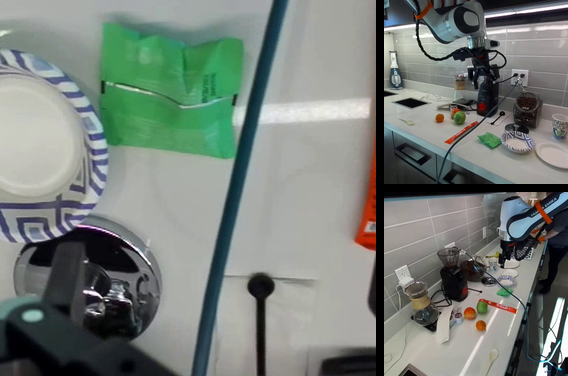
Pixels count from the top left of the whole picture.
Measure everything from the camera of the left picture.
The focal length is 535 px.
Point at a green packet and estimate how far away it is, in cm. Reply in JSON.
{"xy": [167, 122], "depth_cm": 37.4}
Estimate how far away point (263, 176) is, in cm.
40.1
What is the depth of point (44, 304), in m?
0.120
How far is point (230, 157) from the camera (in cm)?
38.8
